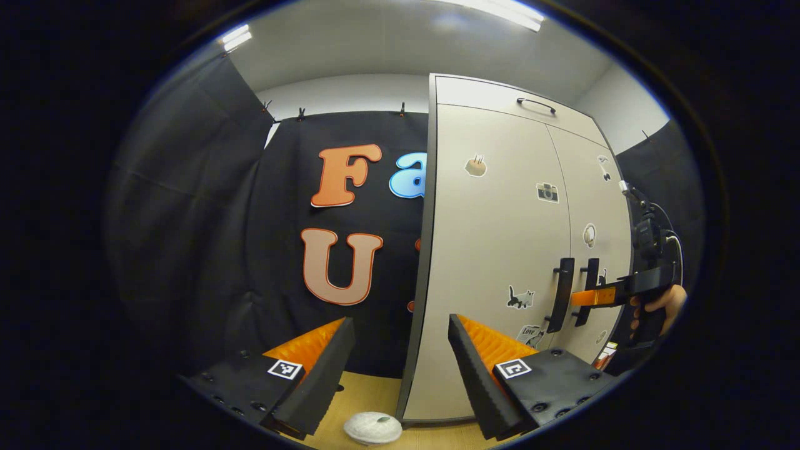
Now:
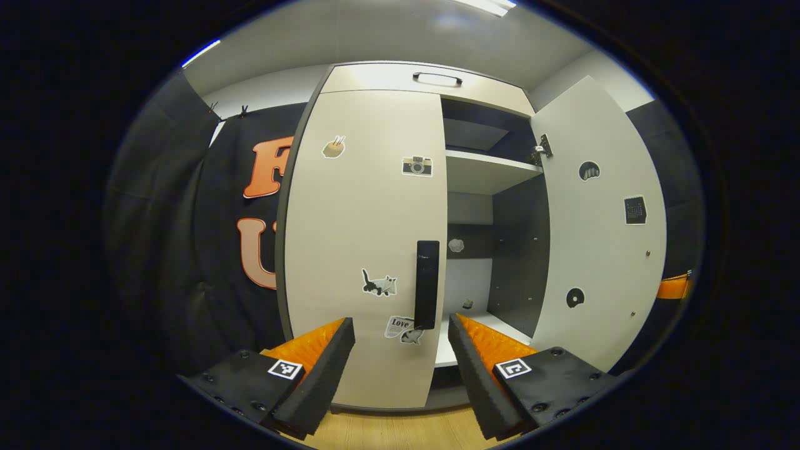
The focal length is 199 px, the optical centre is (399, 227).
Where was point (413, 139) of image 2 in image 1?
[539, 166]
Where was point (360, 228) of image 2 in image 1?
[510, 247]
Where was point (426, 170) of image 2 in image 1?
[554, 197]
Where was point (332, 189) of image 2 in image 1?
[482, 208]
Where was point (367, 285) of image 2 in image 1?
[511, 300]
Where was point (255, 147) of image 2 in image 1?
[321, 153]
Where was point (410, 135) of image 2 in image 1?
[536, 162]
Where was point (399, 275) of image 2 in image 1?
[536, 290]
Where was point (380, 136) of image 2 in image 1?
[513, 160]
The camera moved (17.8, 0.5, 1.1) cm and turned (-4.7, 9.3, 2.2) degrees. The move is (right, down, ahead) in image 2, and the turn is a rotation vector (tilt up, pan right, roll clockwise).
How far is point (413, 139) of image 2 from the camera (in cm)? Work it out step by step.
In image 1: (539, 166)
Lens distortion: too large to triangulate
Estimated depth: about 30.0 cm
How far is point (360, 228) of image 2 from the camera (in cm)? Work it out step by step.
In image 1: (510, 247)
Lens distortion: too large to triangulate
Estimated depth: about 28.2 cm
